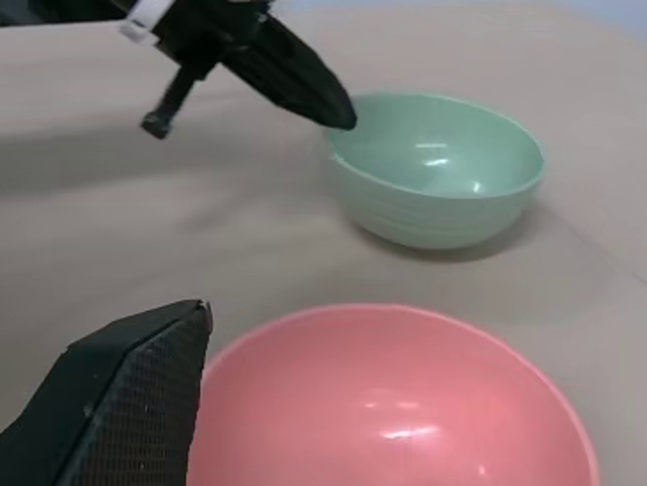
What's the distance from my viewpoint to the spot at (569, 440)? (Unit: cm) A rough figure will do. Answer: It's roughly 23 cm from the lens.
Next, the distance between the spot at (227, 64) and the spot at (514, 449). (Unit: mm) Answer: Roughly 223 mm.
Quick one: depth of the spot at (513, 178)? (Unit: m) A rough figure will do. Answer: About 0.42 m from the camera.
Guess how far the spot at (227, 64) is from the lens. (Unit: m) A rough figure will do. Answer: Looks like 0.35 m.
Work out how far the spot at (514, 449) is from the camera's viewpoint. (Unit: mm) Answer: Looks like 260 mm.
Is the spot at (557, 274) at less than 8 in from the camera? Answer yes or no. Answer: no
